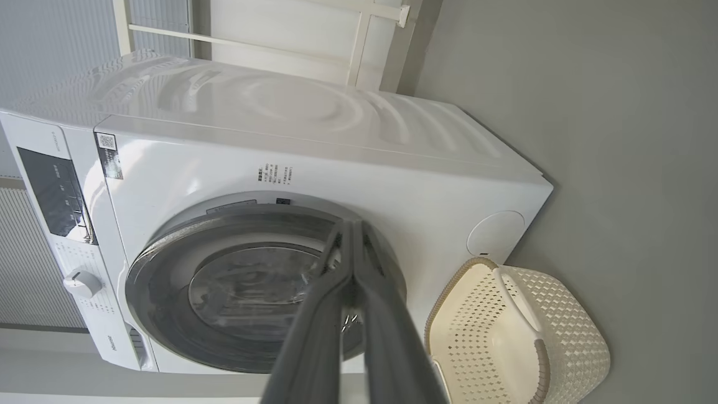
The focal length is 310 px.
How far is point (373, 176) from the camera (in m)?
0.427
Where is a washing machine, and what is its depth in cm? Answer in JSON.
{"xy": [201, 163], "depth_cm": 39.2}
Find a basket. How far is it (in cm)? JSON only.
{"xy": [516, 345], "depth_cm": 56.5}
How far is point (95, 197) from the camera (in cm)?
40.3
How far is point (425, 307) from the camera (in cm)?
60.8
